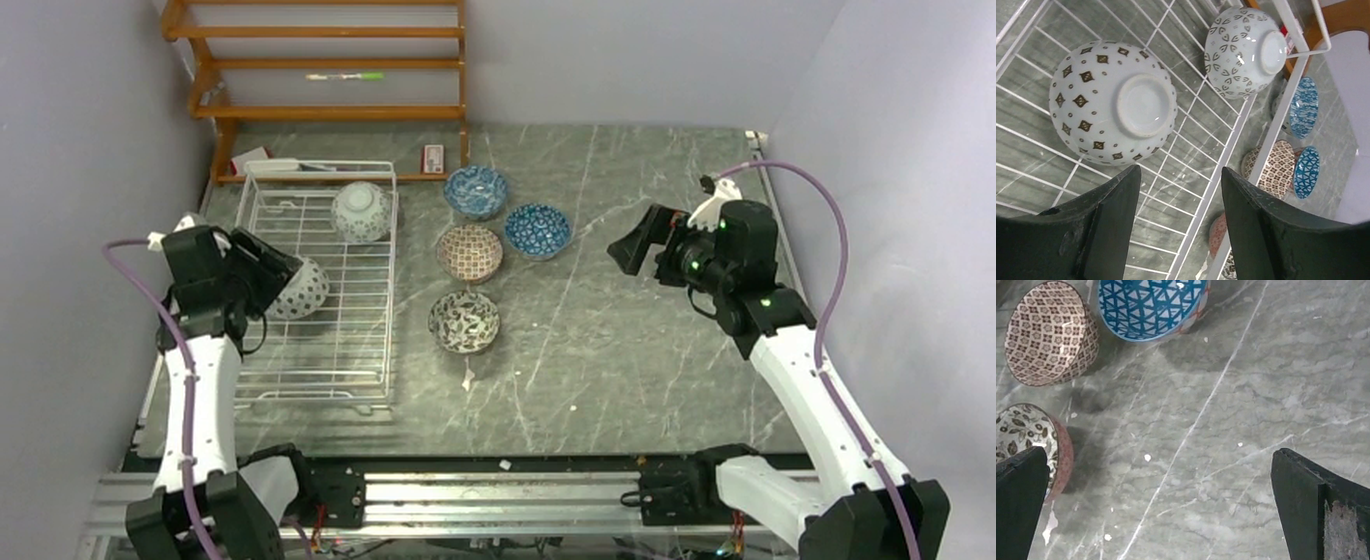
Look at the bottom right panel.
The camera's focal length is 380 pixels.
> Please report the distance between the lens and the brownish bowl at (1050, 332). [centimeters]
43.9 cm.
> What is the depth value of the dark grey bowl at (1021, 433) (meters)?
0.430 m.
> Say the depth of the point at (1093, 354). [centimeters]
39.1 cm.
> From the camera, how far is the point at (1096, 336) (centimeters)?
38.5 cm.
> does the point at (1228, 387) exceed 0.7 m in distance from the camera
No.
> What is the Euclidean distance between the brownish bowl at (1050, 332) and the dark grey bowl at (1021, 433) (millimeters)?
122 mm.
